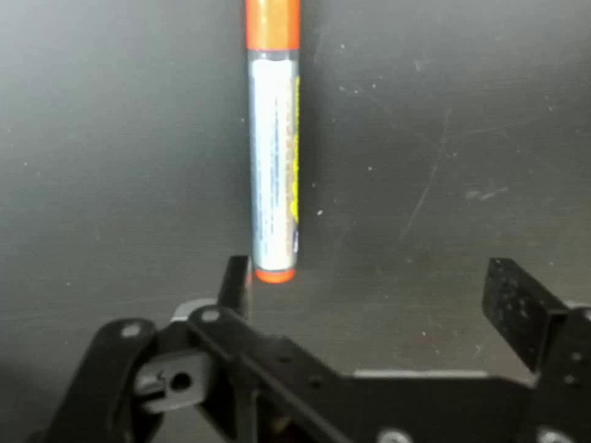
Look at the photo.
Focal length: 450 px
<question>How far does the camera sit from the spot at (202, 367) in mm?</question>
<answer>113</answer>
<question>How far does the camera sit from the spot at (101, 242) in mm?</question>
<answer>199</answer>
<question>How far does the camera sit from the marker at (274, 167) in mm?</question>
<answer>169</answer>
